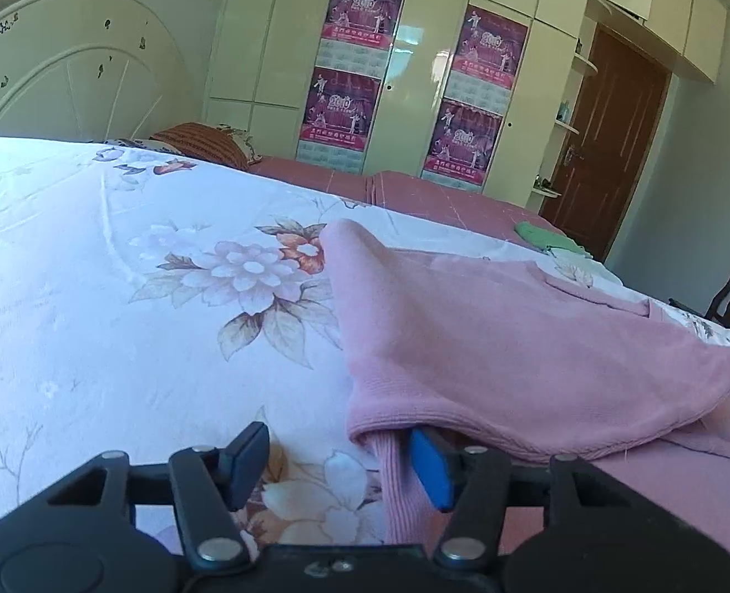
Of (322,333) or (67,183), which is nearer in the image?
(322,333)

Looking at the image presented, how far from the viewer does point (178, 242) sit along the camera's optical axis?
0.865 feet

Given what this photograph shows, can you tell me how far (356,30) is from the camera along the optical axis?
199.0cm

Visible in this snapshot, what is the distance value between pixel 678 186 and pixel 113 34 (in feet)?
11.870

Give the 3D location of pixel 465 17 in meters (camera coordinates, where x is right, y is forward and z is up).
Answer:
(0.596, 1.951, 1.629)

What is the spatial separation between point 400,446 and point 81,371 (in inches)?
5.32

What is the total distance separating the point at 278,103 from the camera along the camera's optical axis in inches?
85.77

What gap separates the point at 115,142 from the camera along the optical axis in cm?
100.6

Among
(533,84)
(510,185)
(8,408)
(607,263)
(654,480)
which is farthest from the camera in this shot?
(607,263)

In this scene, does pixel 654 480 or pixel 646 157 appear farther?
pixel 646 157

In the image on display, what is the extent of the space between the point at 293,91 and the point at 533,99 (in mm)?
1438

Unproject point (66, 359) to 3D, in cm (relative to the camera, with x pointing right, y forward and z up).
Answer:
(-12.9, 14.4, -2.4)

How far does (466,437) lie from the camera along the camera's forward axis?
0.497 feet

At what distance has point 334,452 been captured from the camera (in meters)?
0.157

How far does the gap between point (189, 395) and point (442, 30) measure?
2.481 metres

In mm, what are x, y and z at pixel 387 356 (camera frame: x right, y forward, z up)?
(9, 170, -25)

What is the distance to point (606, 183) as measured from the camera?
9.492 ft

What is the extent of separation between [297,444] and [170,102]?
75.24 inches

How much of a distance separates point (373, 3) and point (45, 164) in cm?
224.0

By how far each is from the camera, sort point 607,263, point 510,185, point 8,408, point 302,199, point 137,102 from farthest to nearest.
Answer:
point 607,263 > point 510,185 > point 137,102 > point 302,199 > point 8,408

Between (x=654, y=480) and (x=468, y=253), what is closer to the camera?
(x=654, y=480)

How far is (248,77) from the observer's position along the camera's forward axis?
6.826ft

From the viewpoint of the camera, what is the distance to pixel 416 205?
149.9cm
